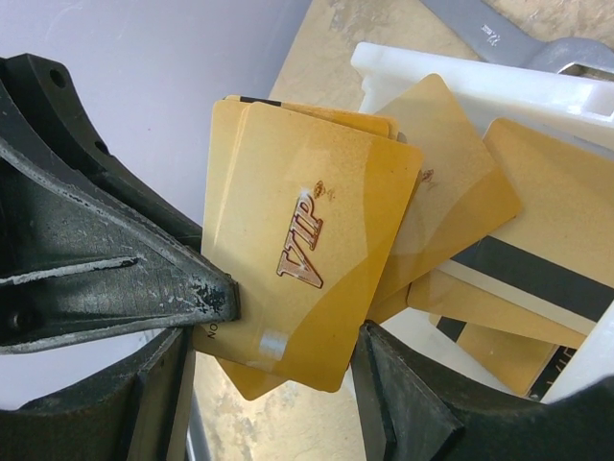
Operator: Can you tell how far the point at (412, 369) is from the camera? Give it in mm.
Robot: about 87 millimeters
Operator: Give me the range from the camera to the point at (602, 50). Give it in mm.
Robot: about 176 millimeters
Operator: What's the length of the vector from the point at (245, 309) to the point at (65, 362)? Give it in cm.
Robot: about 60.8 centimeters
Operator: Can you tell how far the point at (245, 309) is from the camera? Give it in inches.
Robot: about 4.8 inches
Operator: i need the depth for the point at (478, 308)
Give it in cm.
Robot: about 13.9 centimeters
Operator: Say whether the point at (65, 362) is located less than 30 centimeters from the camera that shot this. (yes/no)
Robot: no
